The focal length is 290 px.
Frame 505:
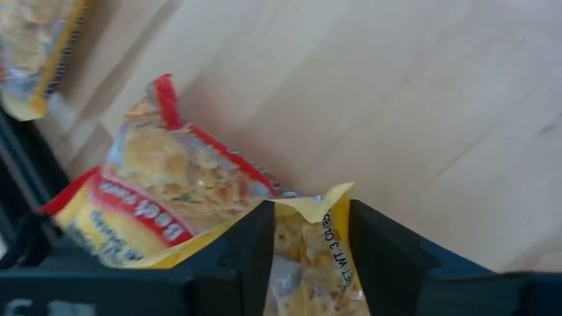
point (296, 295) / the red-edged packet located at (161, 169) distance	83 mm
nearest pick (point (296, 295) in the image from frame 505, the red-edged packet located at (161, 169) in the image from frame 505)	Point (296, 295) in the image from frame 505
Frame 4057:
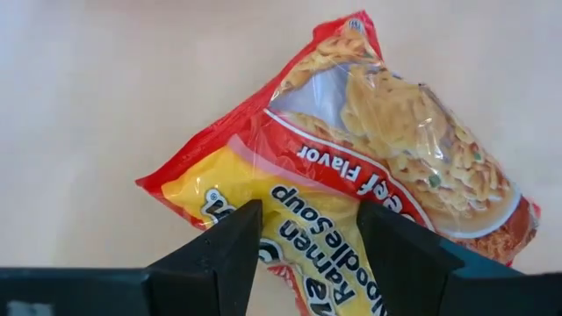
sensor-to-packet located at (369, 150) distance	100 mm
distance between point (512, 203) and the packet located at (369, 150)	54 mm
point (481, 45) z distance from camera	133 mm
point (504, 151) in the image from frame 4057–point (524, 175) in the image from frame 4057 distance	15 mm
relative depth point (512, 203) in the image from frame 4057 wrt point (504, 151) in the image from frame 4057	-34 mm
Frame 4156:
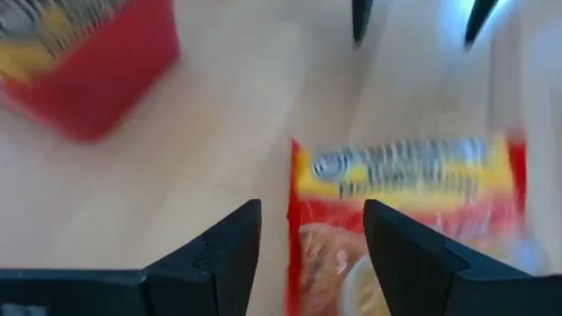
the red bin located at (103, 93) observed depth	188 mm
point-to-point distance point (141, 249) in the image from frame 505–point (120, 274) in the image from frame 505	113 mm
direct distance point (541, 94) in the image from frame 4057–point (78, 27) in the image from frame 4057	232 mm
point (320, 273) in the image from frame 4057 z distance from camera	105 mm
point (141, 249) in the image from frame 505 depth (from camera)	134 mm
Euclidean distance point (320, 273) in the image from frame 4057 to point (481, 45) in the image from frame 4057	128 mm
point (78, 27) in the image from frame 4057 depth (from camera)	148 mm
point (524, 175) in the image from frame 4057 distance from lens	132 mm
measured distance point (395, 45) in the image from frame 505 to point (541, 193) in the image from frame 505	95 mm
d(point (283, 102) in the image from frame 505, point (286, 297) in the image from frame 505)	105 mm
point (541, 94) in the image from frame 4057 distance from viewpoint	131 mm
